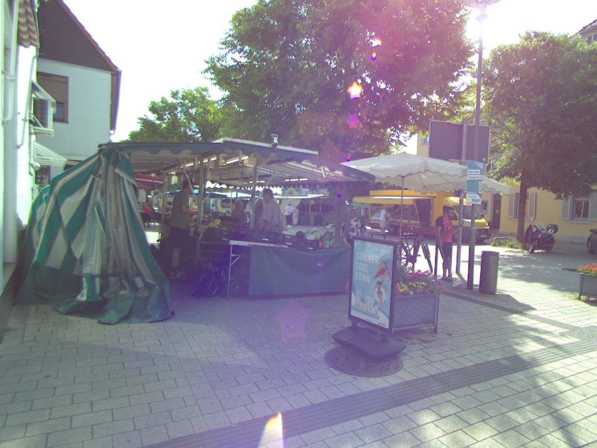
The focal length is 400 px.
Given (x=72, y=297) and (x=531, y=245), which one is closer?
(x=72, y=297)

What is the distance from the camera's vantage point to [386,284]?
4.04 meters

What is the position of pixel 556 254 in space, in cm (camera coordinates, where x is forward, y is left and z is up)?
(1523, -1038, -119)

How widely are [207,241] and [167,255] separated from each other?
137 cm

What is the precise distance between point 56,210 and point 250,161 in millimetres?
2774

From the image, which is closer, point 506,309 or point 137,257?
point 137,257

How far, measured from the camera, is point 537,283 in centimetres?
883

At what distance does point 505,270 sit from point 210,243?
27.0 ft

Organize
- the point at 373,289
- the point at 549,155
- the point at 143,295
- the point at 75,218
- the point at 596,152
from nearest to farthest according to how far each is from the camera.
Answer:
the point at 373,289
the point at 143,295
the point at 75,218
the point at 596,152
the point at 549,155

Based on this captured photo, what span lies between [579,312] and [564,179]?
515 inches

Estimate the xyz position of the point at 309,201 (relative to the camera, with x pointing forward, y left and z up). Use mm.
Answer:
(38049, -1092, 2060)

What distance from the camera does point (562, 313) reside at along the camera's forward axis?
599 cm

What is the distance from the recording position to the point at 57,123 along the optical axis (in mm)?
15815

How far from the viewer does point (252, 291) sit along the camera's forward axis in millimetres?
6087

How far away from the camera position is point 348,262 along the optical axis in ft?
14.1

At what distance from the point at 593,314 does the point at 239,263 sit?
613cm

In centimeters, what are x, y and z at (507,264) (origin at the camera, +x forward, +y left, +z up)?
(1243, -681, -126)

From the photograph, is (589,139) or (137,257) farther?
(589,139)

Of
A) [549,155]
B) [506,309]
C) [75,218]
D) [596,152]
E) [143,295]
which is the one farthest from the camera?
[549,155]

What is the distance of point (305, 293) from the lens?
22.3 feet

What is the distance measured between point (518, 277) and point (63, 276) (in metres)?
9.69

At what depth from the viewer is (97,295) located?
5.22 metres

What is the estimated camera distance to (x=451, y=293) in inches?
286
